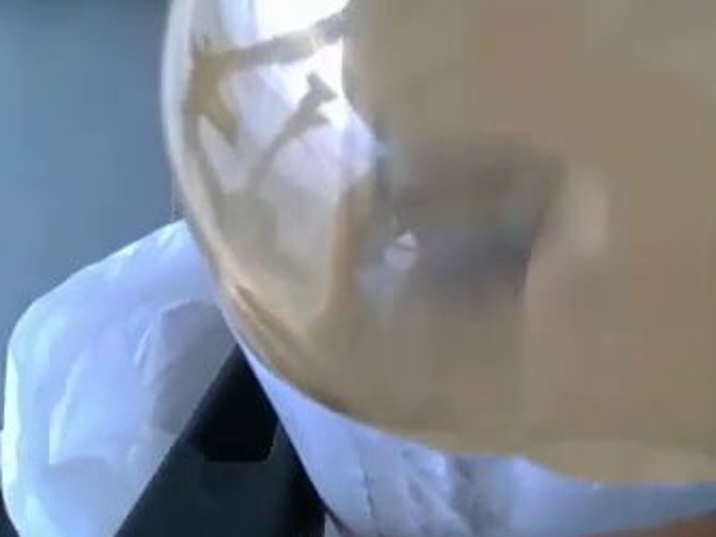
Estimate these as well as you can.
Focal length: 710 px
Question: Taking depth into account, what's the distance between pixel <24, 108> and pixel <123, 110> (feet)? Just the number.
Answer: 0.6

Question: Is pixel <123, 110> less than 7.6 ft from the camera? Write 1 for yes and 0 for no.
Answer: 1

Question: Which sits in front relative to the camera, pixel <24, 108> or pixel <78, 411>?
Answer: pixel <78, 411>

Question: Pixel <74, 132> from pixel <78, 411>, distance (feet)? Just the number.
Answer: 3.7

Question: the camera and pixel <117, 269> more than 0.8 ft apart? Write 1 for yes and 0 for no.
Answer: 1

